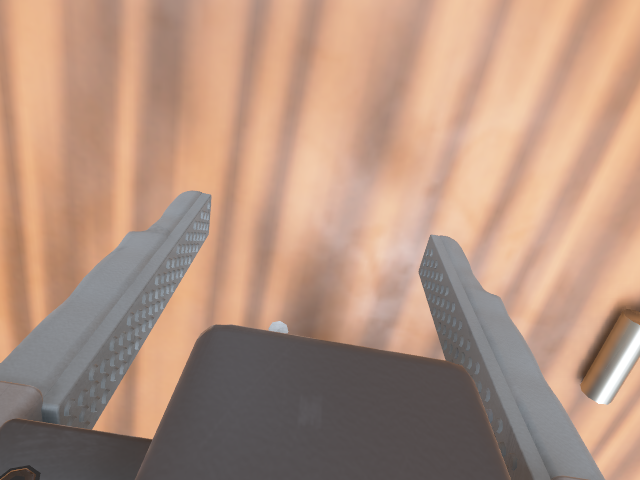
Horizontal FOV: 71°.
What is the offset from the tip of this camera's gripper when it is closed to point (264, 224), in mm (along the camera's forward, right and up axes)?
(48, -26, 5)

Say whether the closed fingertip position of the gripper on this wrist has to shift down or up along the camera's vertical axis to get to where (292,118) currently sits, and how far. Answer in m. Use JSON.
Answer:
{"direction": "up", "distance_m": 0.050}

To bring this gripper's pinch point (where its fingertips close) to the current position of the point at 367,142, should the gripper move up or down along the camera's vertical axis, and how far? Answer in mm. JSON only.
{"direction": "up", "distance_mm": 41}

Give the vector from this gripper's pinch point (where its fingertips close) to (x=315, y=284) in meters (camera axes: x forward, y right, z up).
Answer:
(0.062, -0.002, -0.025)

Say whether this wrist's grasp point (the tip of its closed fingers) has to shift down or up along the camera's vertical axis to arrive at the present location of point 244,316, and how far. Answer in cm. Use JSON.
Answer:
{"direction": "down", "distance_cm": 4.3}

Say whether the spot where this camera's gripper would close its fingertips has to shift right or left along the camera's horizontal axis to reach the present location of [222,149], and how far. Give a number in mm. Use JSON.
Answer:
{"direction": "left", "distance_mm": 43}

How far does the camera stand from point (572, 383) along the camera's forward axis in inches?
9.91

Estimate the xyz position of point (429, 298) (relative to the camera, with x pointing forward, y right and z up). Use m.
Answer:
(0.153, 0.037, -0.020)

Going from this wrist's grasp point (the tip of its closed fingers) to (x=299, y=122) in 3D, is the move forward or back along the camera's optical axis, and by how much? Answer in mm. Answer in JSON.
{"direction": "forward", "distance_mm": 26}

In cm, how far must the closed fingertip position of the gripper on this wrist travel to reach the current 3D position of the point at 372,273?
6.6

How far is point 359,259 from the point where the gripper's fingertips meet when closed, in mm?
59

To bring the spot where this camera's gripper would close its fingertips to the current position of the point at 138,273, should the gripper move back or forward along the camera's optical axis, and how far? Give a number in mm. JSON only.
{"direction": "back", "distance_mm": 58}

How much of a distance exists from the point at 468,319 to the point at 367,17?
0.406 ft

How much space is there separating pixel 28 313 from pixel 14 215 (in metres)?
0.059

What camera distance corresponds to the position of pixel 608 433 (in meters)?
0.267

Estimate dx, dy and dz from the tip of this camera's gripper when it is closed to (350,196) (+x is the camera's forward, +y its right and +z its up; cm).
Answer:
(4.0, 1.5, 1.8)

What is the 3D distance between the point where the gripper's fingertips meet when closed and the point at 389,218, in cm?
5.6

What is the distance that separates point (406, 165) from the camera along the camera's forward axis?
201 millimetres

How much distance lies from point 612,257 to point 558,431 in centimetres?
16.2

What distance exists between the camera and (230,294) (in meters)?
0.235
